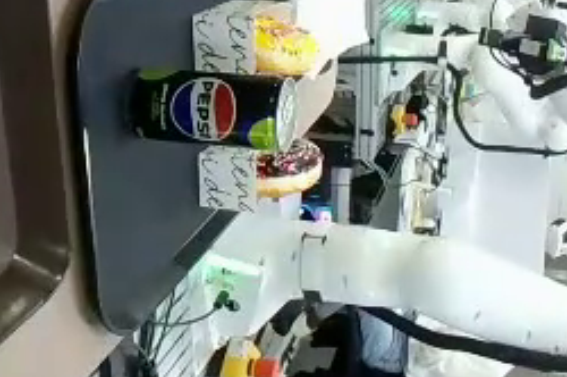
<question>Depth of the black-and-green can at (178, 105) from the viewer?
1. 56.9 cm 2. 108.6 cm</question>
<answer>1. 56.9 cm</answer>
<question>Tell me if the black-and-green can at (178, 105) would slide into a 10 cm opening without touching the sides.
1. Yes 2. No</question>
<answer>1. Yes</answer>
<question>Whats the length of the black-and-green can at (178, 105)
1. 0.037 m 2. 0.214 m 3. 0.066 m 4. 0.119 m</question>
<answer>4. 0.119 m</answer>
